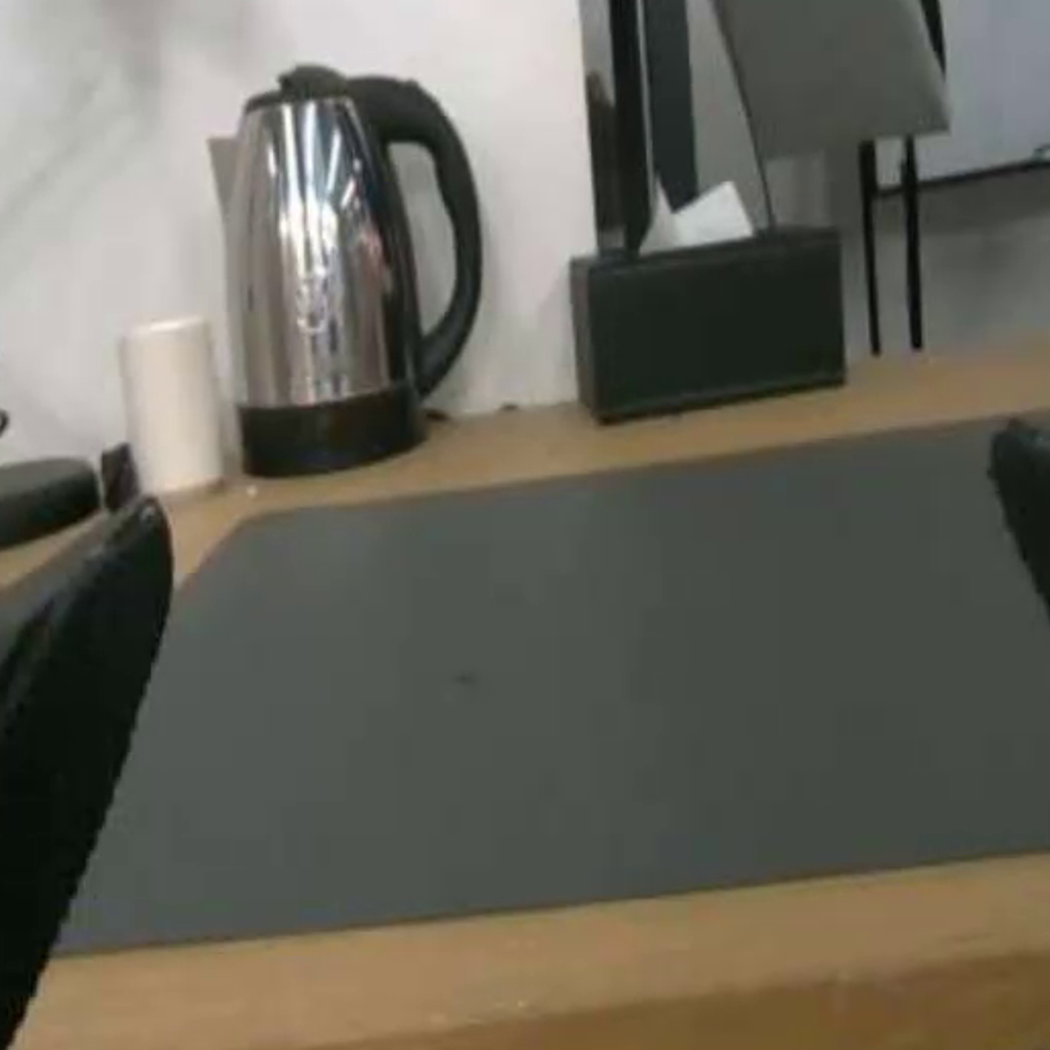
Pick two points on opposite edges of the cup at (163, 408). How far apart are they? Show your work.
Real span ≈ 6.3 cm
Edges: (128, 413), (219, 402)
Span in pixels = √((219 - 128)² + (413 - 402)²) = 92 px
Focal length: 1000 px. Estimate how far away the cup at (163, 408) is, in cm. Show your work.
Distance from the camera = focal length · real span / span in pixels = 1000 · 6.3 / 92 = 68.5 cm
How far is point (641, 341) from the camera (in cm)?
75.0
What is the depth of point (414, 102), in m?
0.78
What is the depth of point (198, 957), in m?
0.23
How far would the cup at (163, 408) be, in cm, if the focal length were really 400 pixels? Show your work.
Distance from the camera = focal length · real span / span in pixels = 400 · 6.3 / 92 = 27.4 cm
